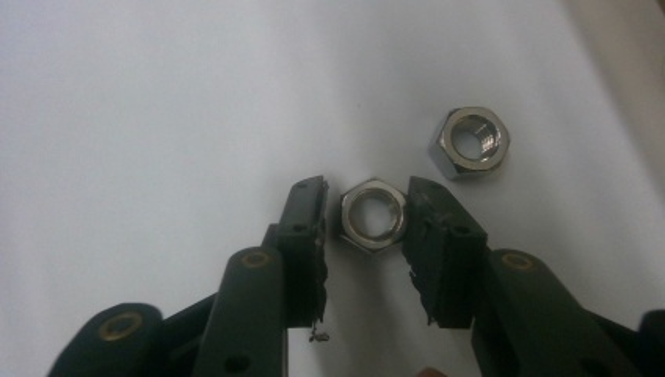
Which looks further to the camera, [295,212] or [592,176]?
[592,176]

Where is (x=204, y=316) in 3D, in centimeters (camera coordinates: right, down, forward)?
(-2.5, 2.5, 6.6)

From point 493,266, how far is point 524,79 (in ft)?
0.276

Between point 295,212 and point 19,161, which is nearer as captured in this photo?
point 295,212

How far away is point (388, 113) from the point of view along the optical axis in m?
0.119

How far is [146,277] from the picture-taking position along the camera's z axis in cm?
11.0

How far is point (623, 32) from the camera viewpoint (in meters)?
0.122

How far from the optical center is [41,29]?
0.410 ft

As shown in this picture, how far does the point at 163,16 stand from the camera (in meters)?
0.125

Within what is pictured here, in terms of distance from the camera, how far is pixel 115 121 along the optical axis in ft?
0.390

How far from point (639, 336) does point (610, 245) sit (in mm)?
63

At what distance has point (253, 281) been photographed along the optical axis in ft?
0.205

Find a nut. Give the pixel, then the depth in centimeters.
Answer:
(374, 212), 10.9 centimeters

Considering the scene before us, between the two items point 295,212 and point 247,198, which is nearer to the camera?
point 295,212

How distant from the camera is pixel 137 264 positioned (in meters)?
0.111

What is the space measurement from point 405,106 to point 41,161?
0.128 meters

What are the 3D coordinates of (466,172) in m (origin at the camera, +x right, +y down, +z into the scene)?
(0.041, -0.005, 0.104)

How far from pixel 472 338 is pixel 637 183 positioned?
3.52 inches
